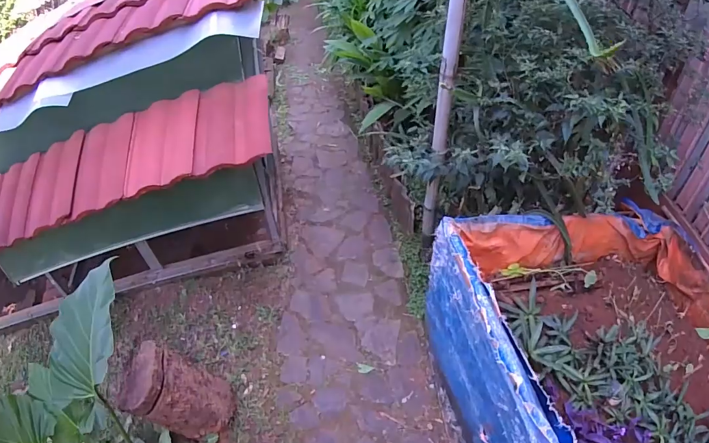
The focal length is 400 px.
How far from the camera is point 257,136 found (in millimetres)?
1378

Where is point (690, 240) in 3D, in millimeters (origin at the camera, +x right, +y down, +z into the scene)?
(1707, 14, 1527)

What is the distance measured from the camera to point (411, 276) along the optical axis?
2.118 metres

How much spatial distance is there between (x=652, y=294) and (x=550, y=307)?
73.0 cm

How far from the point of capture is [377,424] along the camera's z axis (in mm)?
1513

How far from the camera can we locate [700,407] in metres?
1.154

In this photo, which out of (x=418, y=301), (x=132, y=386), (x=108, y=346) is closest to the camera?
(x=108, y=346)

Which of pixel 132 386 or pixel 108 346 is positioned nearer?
pixel 108 346

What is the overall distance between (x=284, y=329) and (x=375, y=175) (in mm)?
1422

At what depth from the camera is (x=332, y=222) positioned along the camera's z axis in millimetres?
2546

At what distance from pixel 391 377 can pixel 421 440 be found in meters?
0.321

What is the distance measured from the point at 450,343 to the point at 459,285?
0.292 metres

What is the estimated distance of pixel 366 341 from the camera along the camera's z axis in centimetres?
183.0

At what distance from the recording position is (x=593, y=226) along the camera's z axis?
1601mm

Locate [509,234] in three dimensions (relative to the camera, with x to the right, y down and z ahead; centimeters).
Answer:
(62.5, 4.3, 154.1)

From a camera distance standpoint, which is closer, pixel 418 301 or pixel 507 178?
pixel 507 178

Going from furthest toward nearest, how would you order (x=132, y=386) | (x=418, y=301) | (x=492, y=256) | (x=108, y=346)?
(x=418, y=301) → (x=492, y=256) → (x=132, y=386) → (x=108, y=346)

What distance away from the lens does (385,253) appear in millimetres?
2260

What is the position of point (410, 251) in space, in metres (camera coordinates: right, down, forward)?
(0.305, 0.163, 2.175)

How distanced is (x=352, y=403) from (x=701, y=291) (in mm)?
1865

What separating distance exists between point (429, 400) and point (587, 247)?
1.041 meters

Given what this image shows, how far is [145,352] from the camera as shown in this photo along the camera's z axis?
1251 mm
